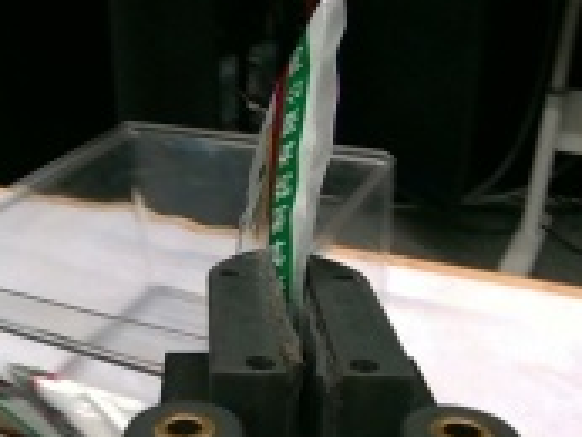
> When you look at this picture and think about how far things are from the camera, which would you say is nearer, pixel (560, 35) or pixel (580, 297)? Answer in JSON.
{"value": "pixel (580, 297)"}
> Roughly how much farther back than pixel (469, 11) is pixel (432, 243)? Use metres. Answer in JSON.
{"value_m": 0.33}
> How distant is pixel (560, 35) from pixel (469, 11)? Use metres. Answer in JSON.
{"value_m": 0.31}
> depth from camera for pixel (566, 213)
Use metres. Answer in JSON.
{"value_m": 2.05}
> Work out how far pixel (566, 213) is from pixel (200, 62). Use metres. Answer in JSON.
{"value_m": 1.10}
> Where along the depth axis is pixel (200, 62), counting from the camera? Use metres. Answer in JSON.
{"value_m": 1.57}
